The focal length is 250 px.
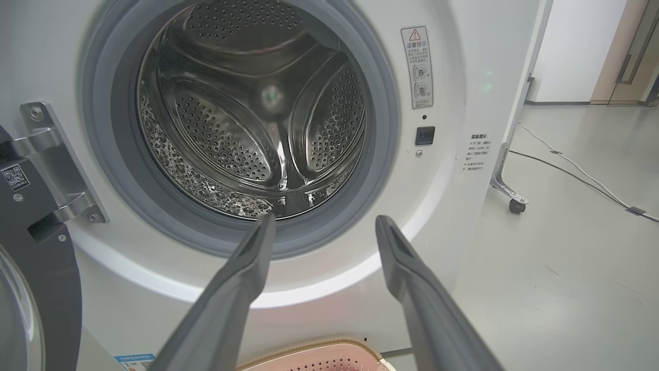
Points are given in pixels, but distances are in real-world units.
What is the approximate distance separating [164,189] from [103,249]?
0.104 metres

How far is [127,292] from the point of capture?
33.4 centimetres

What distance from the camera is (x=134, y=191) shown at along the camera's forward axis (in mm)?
282

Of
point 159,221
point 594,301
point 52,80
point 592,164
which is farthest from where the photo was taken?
point 592,164

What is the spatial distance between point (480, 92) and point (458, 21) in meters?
0.070

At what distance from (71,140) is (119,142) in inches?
1.73

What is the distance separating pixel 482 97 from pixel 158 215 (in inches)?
15.00

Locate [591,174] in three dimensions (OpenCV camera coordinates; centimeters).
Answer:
(133.3, -11.7, 122.9)

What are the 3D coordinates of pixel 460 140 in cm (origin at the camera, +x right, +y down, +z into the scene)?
(14.0, -6.0, 26.8)

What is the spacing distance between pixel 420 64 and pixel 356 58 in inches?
2.40

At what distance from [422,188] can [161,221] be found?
318 mm

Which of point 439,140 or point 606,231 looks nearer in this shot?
point 439,140

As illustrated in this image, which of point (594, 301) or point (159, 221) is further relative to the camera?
point (594, 301)

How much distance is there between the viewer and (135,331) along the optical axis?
379 mm

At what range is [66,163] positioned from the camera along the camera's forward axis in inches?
9.84

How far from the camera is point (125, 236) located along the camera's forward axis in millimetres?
307

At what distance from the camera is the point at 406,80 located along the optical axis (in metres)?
0.242

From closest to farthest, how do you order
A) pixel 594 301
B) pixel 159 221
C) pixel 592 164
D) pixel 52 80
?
1. pixel 52 80
2. pixel 159 221
3. pixel 594 301
4. pixel 592 164

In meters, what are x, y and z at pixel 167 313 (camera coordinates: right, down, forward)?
(-0.240, 0.172, 0.365)

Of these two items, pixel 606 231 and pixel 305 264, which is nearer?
pixel 305 264

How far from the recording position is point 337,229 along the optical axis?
33.3 centimetres

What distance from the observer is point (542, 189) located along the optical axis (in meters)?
1.112

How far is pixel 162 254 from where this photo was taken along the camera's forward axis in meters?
0.327
